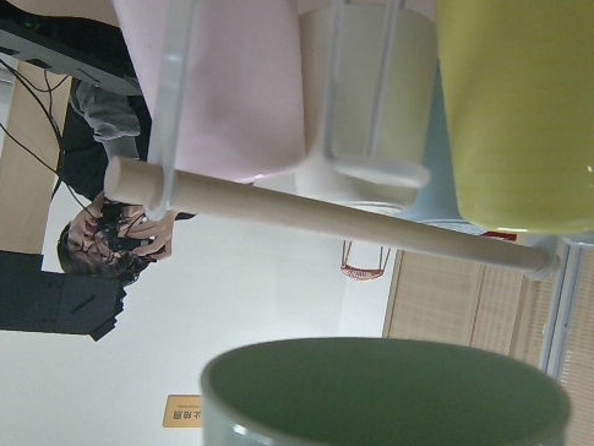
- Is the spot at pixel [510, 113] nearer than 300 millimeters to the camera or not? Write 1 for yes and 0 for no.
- 1
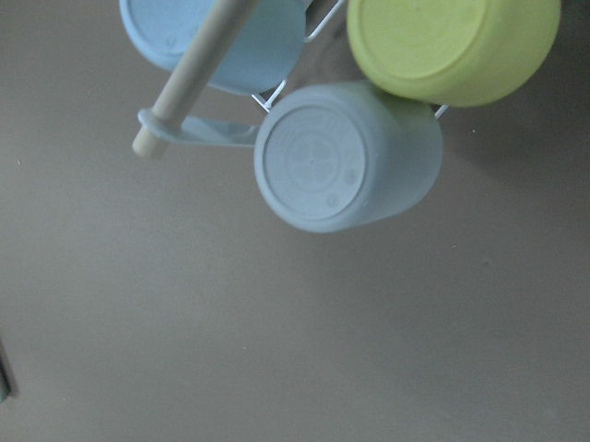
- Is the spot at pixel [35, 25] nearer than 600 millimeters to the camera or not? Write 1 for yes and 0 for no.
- 1
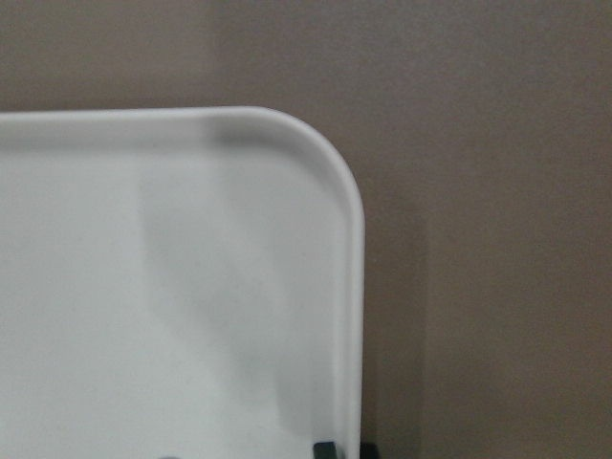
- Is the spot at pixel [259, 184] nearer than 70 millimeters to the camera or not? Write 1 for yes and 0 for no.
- 0
